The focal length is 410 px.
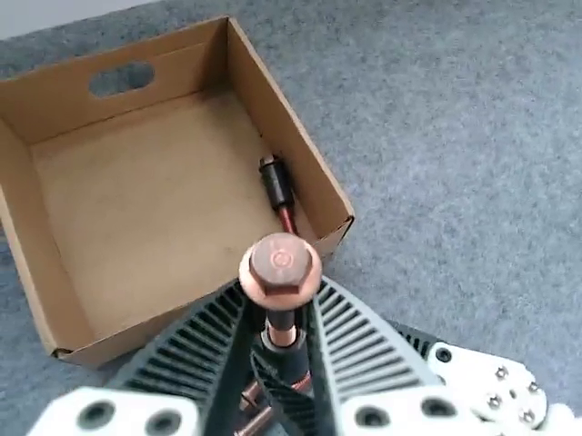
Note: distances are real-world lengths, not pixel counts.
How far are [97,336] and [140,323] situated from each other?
0.196ft

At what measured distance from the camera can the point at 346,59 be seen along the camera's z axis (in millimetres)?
383

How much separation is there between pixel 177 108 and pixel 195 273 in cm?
14.5

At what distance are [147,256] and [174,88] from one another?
0.470 feet

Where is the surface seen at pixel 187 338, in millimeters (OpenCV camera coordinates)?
(-24, 28, 96)

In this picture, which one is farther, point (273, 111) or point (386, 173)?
point (386, 173)

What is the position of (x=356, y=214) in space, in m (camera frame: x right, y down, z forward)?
(0.051, -0.002, 0.316)

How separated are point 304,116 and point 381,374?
0.954ft

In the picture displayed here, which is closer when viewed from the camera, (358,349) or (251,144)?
(358,349)

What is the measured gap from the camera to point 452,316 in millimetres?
294

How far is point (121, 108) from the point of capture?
33.1 cm

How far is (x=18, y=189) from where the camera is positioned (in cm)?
25.5

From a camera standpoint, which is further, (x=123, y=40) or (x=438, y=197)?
(x=123, y=40)

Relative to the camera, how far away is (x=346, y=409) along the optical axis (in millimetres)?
73

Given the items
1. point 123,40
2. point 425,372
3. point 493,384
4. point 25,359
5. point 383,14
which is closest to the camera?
point 425,372

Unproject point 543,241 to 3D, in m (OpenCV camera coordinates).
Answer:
(0.200, 0.019, 0.327)

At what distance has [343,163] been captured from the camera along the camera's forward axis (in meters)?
0.33

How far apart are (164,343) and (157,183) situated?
241 mm

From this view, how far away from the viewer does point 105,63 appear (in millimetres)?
295

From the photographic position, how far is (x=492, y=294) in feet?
1.00

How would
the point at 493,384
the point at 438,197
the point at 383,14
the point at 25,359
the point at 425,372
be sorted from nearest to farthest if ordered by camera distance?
the point at 425,372, the point at 493,384, the point at 25,359, the point at 438,197, the point at 383,14

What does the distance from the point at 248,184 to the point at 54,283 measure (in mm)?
148

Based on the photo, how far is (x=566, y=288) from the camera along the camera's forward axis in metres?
0.31
